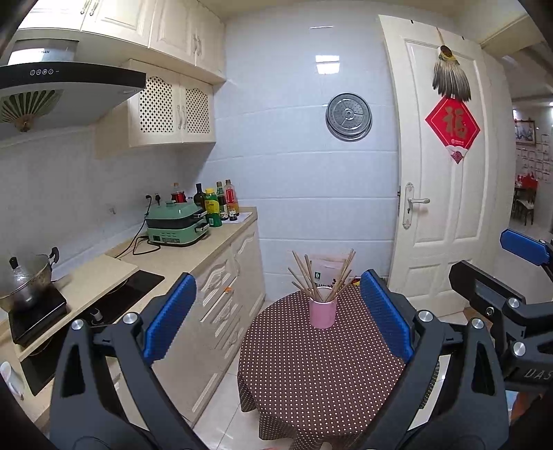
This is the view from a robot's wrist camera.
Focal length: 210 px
At which pixel can you see a white door, and how far away, in millimeters? Answer: (446,194), 913 mm
Would you say the spot at pixel (422,74) or the spot at pixel (270,351) is farther from the camera? Answer: The spot at pixel (422,74).
depth of the spot at pixel (186,321)
No need to be exact. Answer: The spot at pixel (186,321) sits about 726 mm away.
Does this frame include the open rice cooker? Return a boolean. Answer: false
Tell me which of the spot at pixel (375,217) and the kitchen counter near (193,256) sits nearer to the lens. Answer: That's the kitchen counter near (193,256).
Where in the image can you see a green cooker? Answer: (176,223)
Farther one, the pink cup or the spot at pixel (219,84)? Answer: That's the spot at pixel (219,84).
